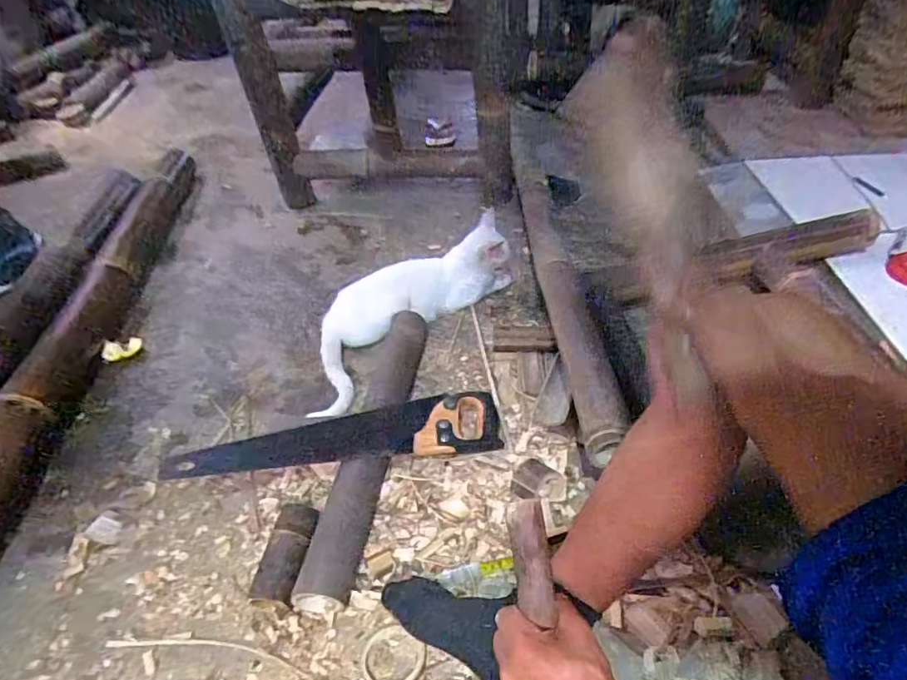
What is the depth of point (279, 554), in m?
0.661
